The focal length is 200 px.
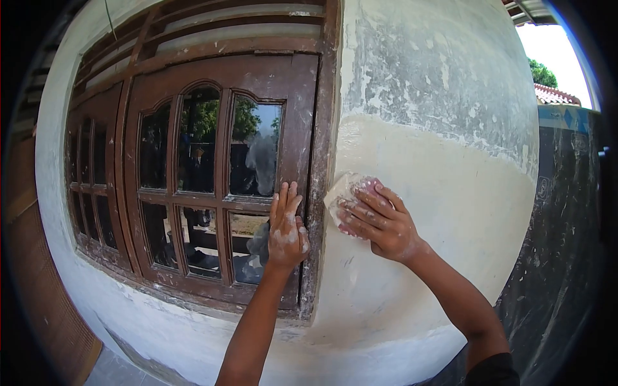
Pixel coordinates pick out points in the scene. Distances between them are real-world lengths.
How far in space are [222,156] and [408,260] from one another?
40.2 centimetres

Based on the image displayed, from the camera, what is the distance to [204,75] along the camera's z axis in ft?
1.072

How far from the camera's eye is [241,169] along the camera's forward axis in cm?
39.3

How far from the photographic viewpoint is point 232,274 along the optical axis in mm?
442

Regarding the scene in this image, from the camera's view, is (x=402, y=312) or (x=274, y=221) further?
(x=402, y=312)

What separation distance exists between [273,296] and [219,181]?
0.837ft

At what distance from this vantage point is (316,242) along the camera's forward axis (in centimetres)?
41.6

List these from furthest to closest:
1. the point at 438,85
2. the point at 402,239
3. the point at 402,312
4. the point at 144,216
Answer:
the point at 402,312, the point at 144,216, the point at 438,85, the point at 402,239

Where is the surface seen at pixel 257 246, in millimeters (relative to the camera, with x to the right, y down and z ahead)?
(-116, 111, 432)

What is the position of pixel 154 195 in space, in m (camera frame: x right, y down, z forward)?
(-0.381, -0.005, 0.379)

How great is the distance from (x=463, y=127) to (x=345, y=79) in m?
0.304

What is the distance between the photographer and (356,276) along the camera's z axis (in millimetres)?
405

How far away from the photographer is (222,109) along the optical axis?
0.349 m

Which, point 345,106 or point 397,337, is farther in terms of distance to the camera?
point 397,337

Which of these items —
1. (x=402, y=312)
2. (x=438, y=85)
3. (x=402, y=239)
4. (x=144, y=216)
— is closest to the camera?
(x=402, y=239)

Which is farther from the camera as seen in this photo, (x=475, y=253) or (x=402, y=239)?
(x=475, y=253)

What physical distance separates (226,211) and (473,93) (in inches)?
26.65

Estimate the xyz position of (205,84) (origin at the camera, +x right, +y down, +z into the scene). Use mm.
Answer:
(-231, -254, 344)

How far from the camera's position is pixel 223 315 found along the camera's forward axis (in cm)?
44.1

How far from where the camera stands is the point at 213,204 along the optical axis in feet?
1.297

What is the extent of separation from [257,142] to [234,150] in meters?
0.053

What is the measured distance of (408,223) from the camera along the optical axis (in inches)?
11.04

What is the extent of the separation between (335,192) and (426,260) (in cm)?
20.1
